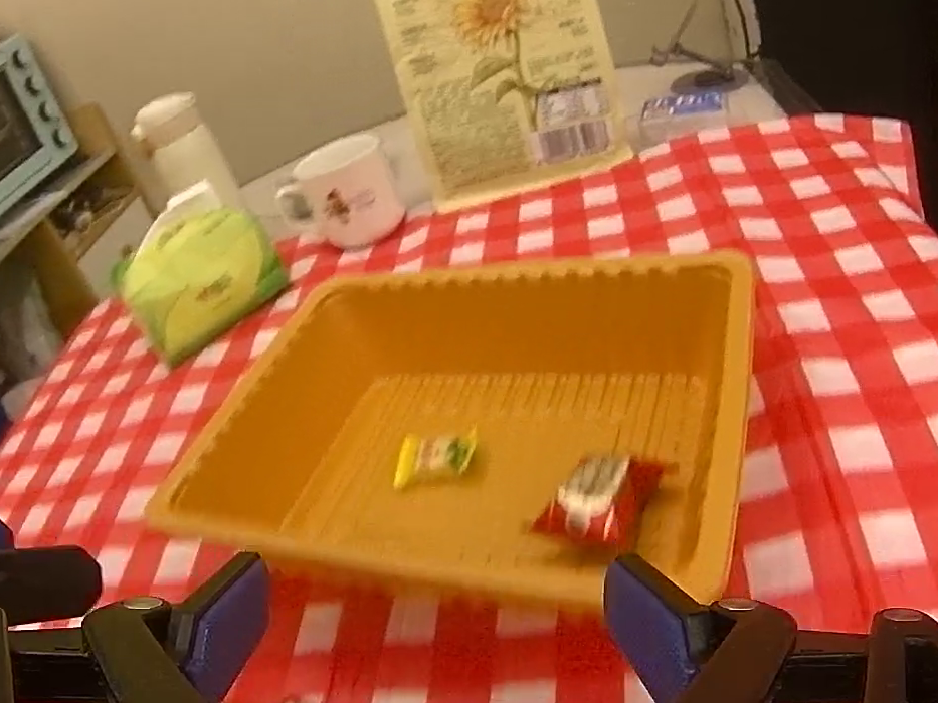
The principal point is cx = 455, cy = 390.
From the gripper camera's point of view, where exactly is the red snack packet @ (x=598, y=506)? Please answer with x, y, z in meters using the axes x forward, y left, z up.
Answer:
(0.318, -0.069, -0.051)
